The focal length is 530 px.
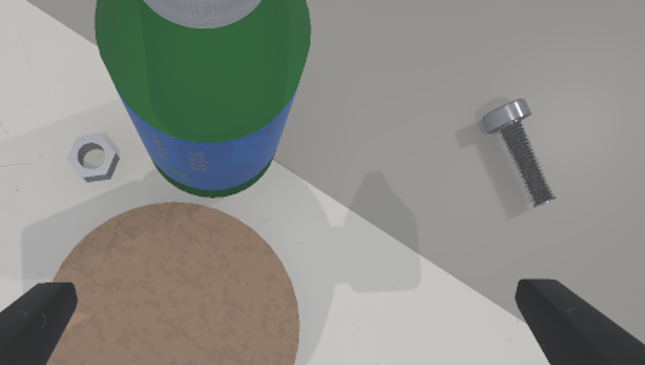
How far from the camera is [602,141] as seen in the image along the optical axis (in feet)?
0.836

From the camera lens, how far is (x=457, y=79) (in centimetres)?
24.8

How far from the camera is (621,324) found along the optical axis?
236 millimetres

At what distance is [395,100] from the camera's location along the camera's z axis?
240 mm

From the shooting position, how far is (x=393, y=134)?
0.776 feet

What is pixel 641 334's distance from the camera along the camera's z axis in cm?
23.7

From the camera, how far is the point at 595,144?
25.4 centimetres
